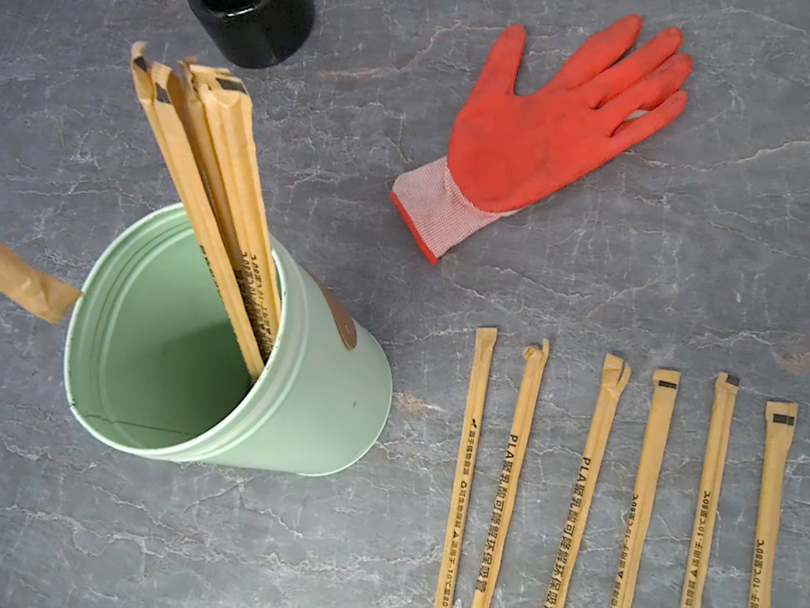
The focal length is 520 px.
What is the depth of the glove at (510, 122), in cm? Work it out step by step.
Physical size ≈ 22.0 cm
Endpoints: (392, 192), (671, 28)
Size in pixels = √((671 − 392)² + (192 − 28)²) = 324 px
Distance = focal length × physical size / size in pixels = 520 × 22.0 / 324 = 35.3 cm
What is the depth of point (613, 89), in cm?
36.8
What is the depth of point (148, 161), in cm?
44.7
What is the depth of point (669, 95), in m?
0.35
